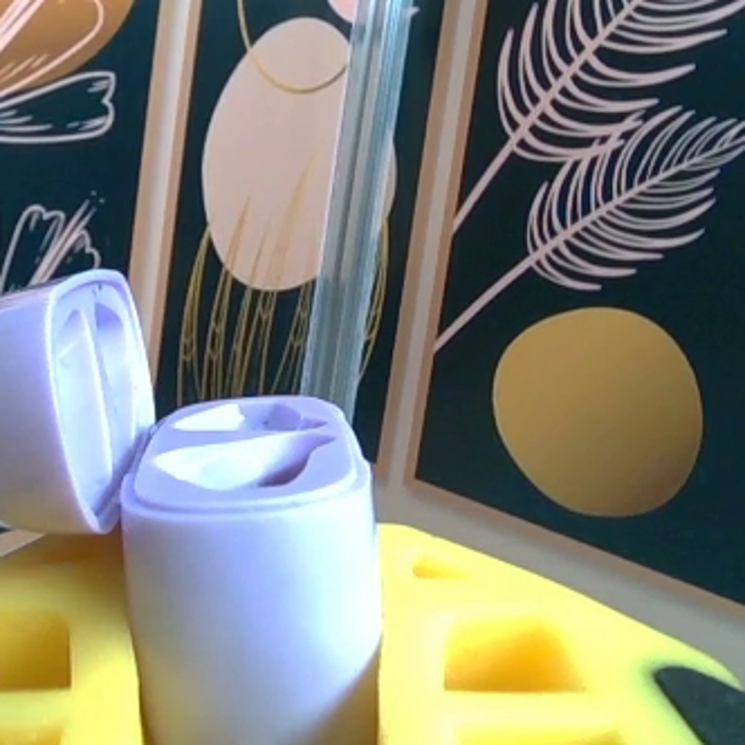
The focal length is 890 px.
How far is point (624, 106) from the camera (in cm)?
72.9
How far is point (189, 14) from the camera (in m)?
0.687
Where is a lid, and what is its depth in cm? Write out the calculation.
Position in the image: (34, 382)
Edges: (14, 295), (61, 532)
Apparent size = √((61 - 14)² + (532 - 295)²) = 242 px
Real size ≈ 2.0 cm
Depth = focal length · real size / apparent size = 890 · 2.0 / 242 = 7.4 cm
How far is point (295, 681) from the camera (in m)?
0.063
